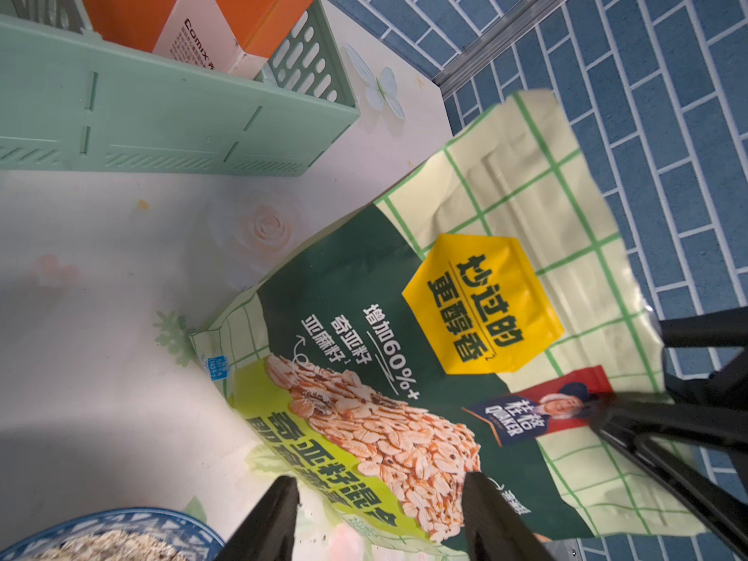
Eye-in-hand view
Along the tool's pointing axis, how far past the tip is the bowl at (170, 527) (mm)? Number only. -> 19
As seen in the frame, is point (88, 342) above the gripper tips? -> yes
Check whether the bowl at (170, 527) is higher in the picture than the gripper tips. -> no
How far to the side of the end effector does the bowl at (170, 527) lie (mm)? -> 93 to the left
